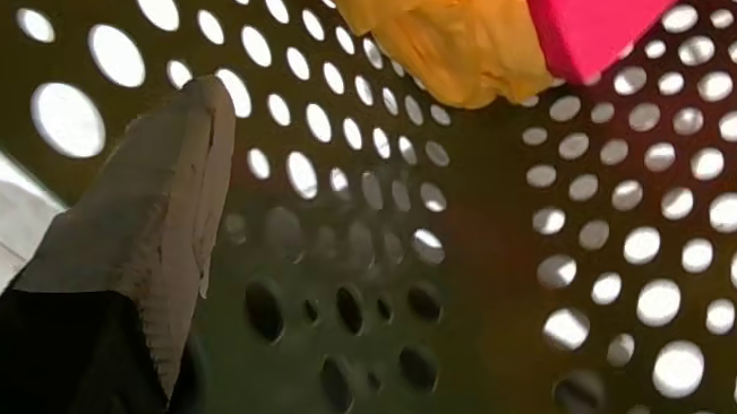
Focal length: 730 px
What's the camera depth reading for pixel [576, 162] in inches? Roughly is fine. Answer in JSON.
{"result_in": 14}
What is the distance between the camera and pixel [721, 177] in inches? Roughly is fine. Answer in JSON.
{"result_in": 12}
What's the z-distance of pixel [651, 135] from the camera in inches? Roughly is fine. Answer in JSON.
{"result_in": 13}
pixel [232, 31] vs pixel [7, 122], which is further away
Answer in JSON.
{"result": "pixel [232, 31]"}
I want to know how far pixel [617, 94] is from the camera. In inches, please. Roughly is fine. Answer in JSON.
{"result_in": 14}
